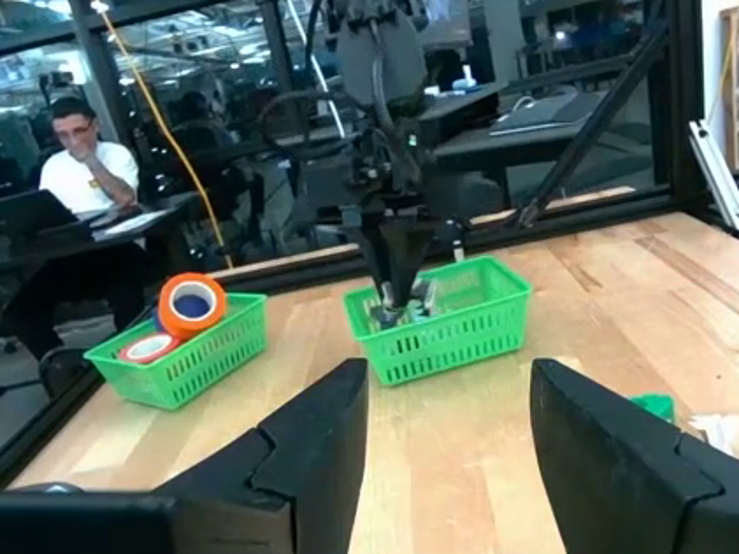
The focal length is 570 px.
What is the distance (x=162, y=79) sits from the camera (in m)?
3.045

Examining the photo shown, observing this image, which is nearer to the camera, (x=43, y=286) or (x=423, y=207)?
(x=423, y=207)

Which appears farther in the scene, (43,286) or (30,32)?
(30,32)

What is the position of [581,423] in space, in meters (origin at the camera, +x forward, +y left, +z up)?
(0.079, -0.030, -0.021)

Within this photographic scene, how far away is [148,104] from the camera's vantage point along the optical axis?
3.054 meters

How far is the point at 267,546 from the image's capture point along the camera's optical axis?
0.051 m

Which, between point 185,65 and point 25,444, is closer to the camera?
point 25,444

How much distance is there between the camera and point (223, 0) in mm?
2950

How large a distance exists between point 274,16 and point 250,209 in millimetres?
987

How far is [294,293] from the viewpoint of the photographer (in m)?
0.800

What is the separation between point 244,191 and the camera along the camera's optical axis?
3124mm

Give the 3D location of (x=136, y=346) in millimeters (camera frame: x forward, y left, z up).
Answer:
(577, 233, -69)

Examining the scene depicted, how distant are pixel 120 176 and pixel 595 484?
2.671m

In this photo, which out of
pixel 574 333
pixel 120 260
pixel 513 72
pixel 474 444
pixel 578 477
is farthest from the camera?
pixel 513 72

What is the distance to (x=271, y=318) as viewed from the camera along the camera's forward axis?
0.727 meters

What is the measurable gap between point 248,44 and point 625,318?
114.47 inches

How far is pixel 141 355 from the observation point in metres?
0.558

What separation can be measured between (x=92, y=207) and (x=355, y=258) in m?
1.931

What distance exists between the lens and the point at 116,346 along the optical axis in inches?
23.09

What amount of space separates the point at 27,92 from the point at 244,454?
147.64 inches

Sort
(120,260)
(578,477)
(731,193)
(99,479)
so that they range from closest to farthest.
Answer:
1. (578,477)
2. (99,479)
3. (731,193)
4. (120,260)

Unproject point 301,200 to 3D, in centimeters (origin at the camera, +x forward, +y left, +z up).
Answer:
(48.9, 5.8, 6.5)

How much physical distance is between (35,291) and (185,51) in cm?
142.3
